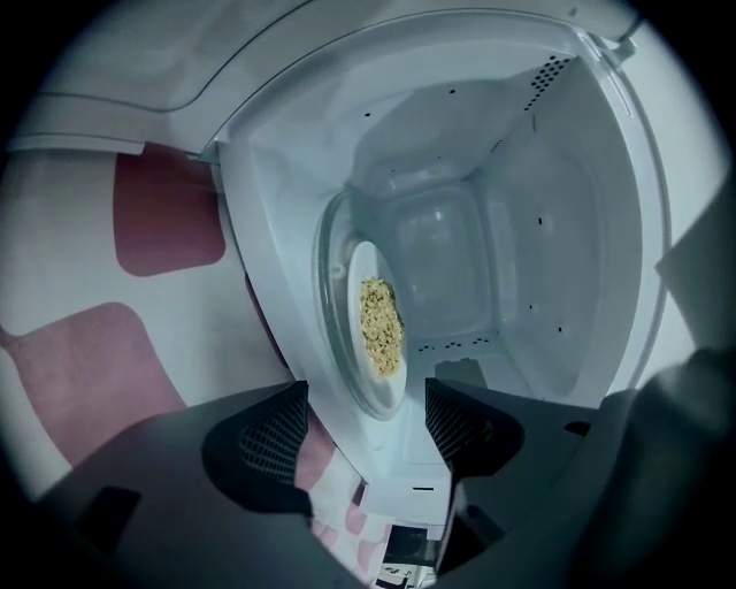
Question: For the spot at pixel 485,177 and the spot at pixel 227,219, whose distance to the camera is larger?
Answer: In terms of distance to the camera, between the spot at pixel 485,177 and the spot at pixel 227,219 the larger belongs to the spot at pixel 485,177.

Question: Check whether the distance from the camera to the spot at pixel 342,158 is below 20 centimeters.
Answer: yes

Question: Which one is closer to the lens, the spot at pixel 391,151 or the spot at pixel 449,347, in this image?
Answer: Of the two, the spot at pixel 391,151 and the spot at pixel 449,347, the one nearest the camera is the spot at pixel 391,151.

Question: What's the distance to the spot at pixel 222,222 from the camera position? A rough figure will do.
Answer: Looking through the camera, the spot at pixel 222,222 is about 9 centimeters away.

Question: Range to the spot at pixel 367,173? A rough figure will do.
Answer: In camera coordinates, the spot at pixel 367,173 has a depth of 18 centimeters.

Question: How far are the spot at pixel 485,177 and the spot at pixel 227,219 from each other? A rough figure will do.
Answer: The vector from the spot at pixel 485,177 to the spot at pixel 227,219 has a length of 31 centimeters.

